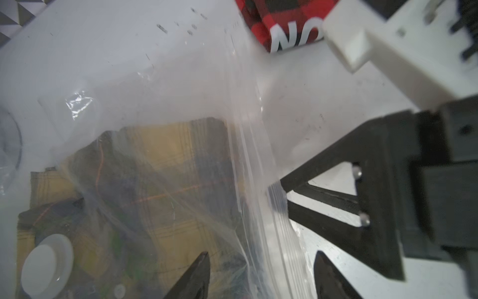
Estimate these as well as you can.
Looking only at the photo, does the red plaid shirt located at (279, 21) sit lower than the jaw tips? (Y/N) N
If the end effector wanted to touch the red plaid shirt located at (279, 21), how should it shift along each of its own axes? 36 millimeters to the right, 129 millimeters up, 167 millimeters forward
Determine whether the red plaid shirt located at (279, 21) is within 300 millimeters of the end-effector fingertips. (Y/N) Y
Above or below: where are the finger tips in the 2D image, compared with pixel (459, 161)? below
